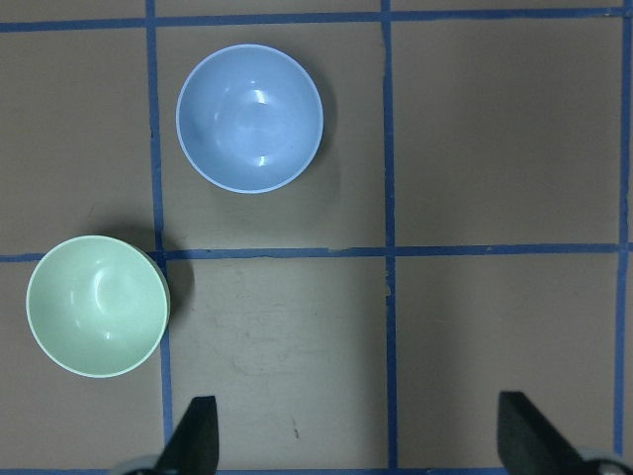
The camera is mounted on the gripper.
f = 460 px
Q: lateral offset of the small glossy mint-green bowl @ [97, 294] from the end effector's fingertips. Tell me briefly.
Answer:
Best guess: 24.8 cm to the left.
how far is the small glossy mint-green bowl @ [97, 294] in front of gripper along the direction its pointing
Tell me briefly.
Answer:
31.7 cm from the fingertips.
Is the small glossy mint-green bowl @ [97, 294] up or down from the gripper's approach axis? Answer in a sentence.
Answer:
For pointing at the small glossy mint-green bowl @ [97, 294], the required vertical shift in the gripper's own frame is down.
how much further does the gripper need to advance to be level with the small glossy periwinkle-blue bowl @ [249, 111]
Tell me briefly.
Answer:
About 32.0 cm, forward only.
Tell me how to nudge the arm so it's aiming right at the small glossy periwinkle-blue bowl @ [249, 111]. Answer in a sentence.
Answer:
The offset is 8.5 cm to the left and 15.1 cm up.
